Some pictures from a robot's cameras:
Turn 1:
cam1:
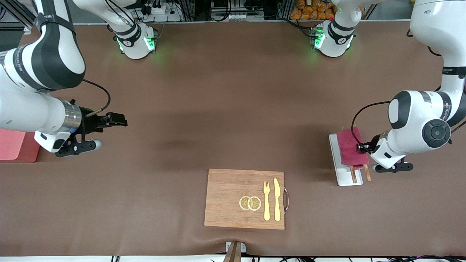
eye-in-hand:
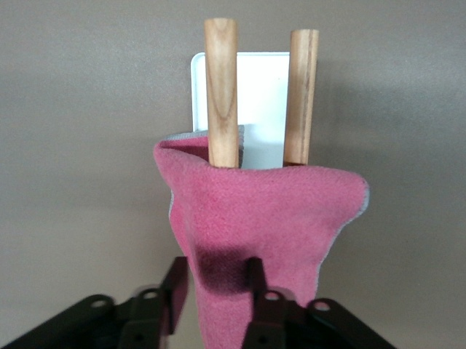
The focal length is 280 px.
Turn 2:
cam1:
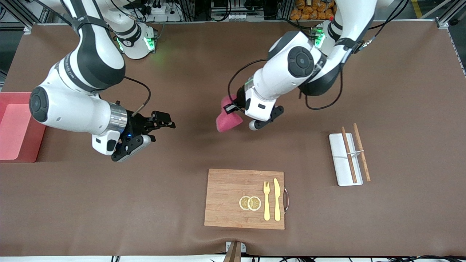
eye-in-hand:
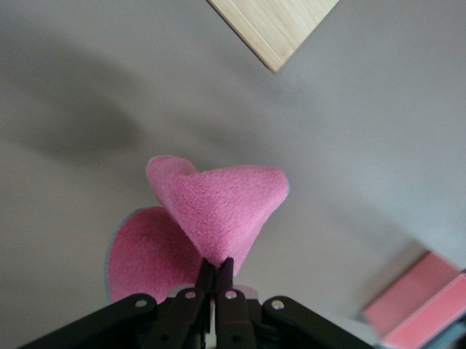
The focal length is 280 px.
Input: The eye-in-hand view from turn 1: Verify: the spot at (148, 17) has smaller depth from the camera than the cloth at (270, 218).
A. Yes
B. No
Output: B. No
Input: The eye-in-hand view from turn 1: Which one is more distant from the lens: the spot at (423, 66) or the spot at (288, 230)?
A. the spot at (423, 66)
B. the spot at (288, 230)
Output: A. the spot at (423, 66)
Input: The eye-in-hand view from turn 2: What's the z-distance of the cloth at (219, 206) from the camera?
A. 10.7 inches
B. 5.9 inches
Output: B. 5.9 inches
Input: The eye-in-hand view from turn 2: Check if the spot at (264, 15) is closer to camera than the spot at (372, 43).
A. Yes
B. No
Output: A. Yes
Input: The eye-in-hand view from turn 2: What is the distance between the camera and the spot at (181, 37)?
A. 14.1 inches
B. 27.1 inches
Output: A. 14.1 inches
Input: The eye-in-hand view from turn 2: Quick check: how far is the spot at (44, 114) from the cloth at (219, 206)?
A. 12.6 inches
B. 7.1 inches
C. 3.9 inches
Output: A. 12.6 inches
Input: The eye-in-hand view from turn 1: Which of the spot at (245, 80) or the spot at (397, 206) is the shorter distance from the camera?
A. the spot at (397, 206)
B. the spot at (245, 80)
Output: B. the spot at (245, 80)
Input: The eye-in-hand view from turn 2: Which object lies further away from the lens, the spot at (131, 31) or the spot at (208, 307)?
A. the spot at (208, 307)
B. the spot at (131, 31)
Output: B. the spot at (131, 31)
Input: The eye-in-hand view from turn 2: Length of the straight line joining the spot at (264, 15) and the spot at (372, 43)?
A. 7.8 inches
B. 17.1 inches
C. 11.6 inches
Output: A. 7.8 inches
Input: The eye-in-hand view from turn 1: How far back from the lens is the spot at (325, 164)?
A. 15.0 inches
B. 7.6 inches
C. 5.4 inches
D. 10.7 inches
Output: D. 10.7 inches
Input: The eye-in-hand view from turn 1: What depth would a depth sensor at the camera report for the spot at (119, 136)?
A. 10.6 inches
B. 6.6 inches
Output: A. 10.6 inches
